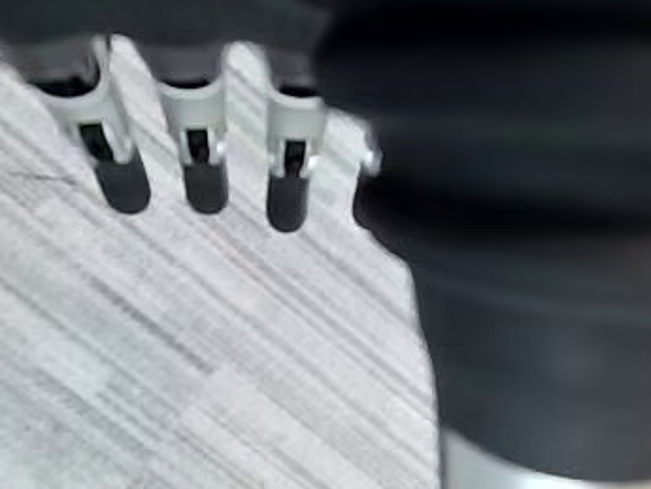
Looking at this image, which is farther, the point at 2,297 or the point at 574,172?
the point at 2,297

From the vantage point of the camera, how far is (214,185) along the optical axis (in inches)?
8.63

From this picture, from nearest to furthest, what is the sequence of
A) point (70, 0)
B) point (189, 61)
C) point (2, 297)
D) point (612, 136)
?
point (612, 136)
point (70, 0)
point (189, 61)
point (2, 297)

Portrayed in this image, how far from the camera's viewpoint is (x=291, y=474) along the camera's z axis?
1.796 ft

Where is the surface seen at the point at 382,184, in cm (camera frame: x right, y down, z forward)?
(0.6, -0.6, 6.2)

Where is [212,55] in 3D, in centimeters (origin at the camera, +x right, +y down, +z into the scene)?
(-2.8, -4.6, 14.5)

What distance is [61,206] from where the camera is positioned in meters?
0.557

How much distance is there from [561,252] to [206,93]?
0.419ft

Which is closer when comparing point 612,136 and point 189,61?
point 612,136

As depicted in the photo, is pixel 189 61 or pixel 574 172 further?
pixel 189 61

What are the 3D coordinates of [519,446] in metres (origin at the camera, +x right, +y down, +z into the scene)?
(0.020, 0.021, 0.059)

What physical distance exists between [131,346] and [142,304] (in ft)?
0.141

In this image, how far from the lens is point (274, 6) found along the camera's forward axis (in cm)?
6.4

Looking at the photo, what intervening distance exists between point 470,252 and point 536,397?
0.63 inches

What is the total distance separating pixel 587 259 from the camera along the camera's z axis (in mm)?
49

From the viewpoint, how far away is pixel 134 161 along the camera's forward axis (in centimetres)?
16.2

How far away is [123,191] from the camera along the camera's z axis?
18.4cm

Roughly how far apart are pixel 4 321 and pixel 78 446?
0.443 ft

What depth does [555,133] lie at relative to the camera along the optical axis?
0.048 metres

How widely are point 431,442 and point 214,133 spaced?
0.530m

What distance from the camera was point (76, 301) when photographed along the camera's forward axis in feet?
1.726

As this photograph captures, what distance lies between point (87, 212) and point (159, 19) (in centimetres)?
54.4

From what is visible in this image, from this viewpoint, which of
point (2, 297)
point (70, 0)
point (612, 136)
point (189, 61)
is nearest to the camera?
point (612, 136)
